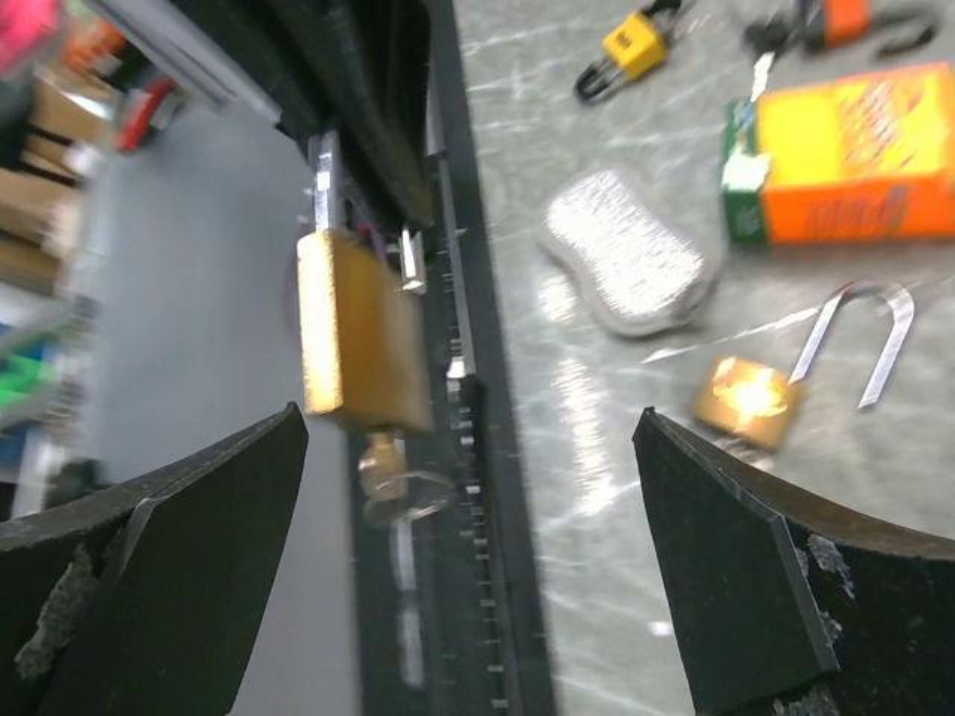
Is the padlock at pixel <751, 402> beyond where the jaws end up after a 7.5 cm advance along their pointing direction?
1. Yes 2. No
1
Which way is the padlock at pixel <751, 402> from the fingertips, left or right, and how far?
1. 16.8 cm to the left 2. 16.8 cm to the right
2
